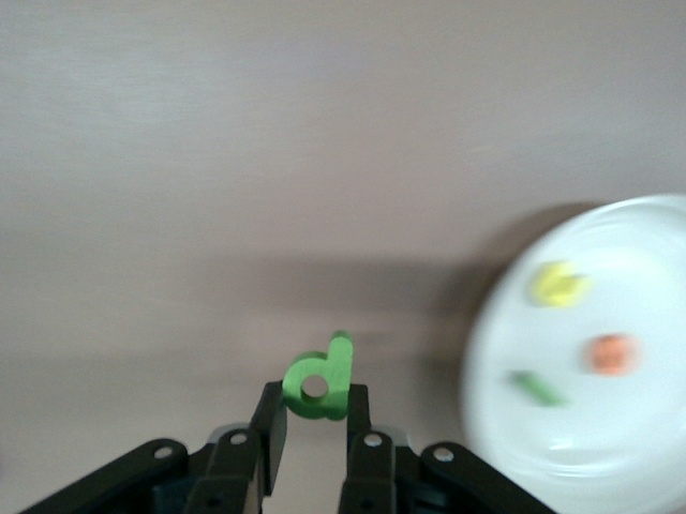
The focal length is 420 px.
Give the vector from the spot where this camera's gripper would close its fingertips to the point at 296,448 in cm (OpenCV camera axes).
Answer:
(-1.8, 5.0, 7.4)

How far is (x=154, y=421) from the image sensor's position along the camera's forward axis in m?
0.22

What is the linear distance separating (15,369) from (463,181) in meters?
0.25

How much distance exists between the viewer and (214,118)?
20.6 cm

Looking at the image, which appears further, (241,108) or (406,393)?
(406,393)

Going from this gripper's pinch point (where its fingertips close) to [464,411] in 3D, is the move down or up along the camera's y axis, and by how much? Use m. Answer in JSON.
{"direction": "down", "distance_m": 0.032}

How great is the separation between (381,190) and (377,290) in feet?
0.18

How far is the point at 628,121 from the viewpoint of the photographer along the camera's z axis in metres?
0.23

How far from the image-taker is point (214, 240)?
214mm

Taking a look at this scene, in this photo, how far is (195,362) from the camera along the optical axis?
222 millimetres

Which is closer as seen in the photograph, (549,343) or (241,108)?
(241,108)

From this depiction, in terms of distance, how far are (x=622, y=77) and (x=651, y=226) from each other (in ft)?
0.28

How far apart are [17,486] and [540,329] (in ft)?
0.98

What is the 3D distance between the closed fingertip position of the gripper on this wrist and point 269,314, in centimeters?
7.4

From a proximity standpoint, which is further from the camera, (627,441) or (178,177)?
(627,441)

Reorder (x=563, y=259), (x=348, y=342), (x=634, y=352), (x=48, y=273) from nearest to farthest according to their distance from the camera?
(x=348, y=342), (x=48, y=273), (x=563, y=259), (x=634, y=352)

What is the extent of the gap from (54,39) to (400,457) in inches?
9.11

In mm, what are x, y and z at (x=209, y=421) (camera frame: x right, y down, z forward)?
(-75, 90, 228)

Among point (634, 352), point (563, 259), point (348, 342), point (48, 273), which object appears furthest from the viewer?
point (634, 352)

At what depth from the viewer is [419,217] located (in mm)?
227

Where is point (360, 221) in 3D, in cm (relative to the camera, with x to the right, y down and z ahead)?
(0.8, -2.0, 22.3)

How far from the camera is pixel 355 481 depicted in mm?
94

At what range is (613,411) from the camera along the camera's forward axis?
0.26 meters

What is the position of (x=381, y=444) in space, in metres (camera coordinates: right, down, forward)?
(0.010, 0.052, 0.115)

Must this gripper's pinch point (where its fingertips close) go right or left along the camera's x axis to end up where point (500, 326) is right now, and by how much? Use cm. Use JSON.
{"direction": "right", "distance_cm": 9.5}

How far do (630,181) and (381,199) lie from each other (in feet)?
0.49

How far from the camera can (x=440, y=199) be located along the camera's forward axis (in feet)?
0.74
